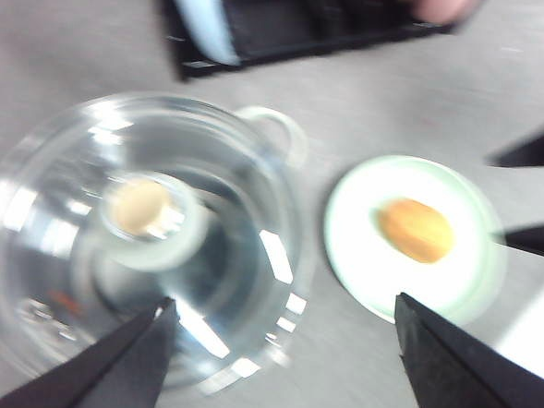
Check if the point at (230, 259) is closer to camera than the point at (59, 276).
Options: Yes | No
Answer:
No
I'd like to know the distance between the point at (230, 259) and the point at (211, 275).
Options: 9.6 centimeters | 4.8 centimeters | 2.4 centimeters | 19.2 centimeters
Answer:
2.4 centimeters
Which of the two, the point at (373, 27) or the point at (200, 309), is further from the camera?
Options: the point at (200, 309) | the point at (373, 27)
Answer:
the point at (373, 27)
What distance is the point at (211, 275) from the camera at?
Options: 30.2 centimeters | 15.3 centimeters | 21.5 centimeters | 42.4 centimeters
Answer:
42.4 centimeters
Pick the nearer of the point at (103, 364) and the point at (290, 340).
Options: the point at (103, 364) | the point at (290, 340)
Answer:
the point at (103, 364)
